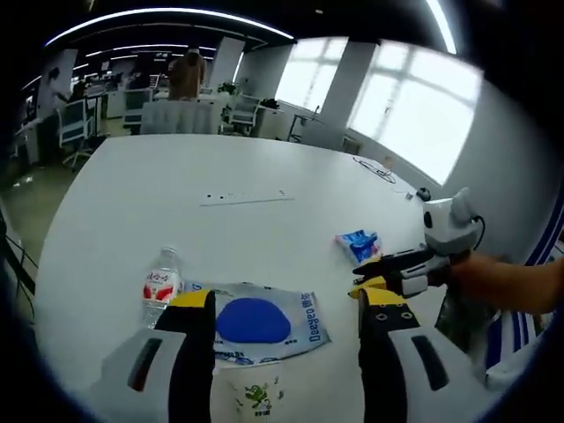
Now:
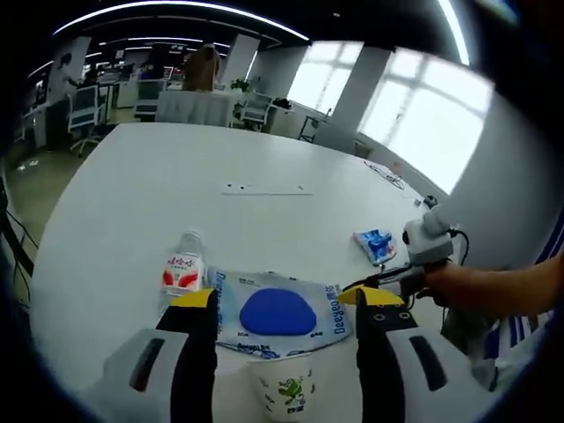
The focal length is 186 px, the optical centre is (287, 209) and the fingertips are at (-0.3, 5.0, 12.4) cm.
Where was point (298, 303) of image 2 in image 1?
[272, 312]
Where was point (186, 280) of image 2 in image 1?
[162, 294]
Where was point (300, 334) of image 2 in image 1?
[275, 341]
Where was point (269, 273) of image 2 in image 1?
[243, 283]
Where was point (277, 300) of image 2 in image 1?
[251, 309]
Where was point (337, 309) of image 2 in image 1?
[313, 317]
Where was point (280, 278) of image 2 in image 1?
[254, 288]
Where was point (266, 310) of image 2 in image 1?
[241, 319]
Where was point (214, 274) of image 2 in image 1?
[190, 286]
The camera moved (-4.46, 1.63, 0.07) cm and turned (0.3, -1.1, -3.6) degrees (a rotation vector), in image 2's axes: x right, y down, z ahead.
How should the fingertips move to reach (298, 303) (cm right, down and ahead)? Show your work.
Same point in image 1: (272, 312)
Lens distortion: too large to triangulate
Depth ≈ 25.5 cm
Right of the camera ≈ 1.7 cm
Down from the camera ≈ 14.2 cm
Offset = (right, down, depth) − fingertips = (1.7, 14.2, 25.5) − (-0.3, 5.0, 12.4) = (2.0, 9.2, 13.1) cm
If I closed now, would that point be between the fingertips? no
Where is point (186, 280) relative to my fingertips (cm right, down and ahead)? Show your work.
Same point in image 1: (162, 294)
Lens distortion: too large to triangulate
Depth ≈ 17.6 cm
Right of the camera ≈ -11.4 cm
Down from the camera ≈ 8.0 cm
Offset = (right, down, depth) − fingertips = (-11.4, 8.0, 17.6) − (-0.3, 5.0, 12.4) = (-11.1, 3.0, 5.2) cm
If I closed now, would that point be between the fingertips? no
